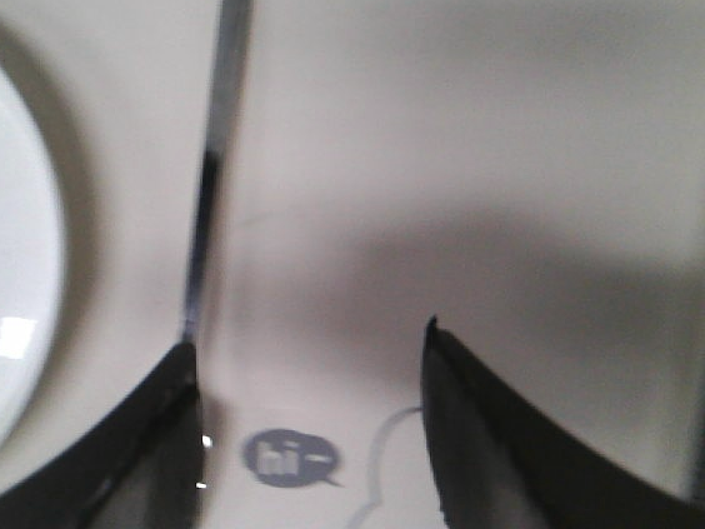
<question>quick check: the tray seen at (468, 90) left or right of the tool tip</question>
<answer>right</answer>
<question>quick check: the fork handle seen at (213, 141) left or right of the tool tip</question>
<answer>left</answer>
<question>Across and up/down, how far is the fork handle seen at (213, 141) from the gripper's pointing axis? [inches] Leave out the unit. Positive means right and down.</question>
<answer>-1.2, -1.0</answer>
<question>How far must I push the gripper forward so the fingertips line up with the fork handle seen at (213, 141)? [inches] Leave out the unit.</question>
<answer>3.6</answer>
